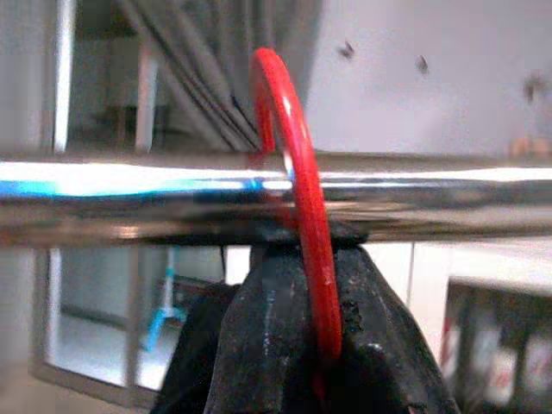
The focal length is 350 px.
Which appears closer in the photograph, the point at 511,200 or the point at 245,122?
the point at 511,200

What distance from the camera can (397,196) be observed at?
8.3 centimetres

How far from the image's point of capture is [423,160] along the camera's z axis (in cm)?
8.9

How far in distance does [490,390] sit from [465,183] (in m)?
0.679

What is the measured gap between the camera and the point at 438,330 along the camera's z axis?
0.577 m

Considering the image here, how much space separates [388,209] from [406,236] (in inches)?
0.41

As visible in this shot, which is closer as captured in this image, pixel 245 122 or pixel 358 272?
pixel 358 272

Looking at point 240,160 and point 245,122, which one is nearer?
point 240,160

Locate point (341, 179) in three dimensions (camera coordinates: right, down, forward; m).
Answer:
(0.015, -0.005, 0.081)

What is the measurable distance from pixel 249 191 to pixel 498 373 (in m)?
0.706

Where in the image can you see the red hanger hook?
[297, 198]

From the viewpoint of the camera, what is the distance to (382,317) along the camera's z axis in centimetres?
6.0

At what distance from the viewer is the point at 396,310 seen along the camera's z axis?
2.52 inches

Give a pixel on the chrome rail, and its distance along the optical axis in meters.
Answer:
(129, 195), 0.079 meters

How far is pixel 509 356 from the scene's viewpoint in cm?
58.1

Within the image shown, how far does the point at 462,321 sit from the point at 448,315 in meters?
0.028

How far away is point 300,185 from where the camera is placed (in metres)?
0.062

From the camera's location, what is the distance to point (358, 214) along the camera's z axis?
0.080m

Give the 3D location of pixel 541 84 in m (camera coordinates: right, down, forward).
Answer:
(0.640, -0.284, 0.835)
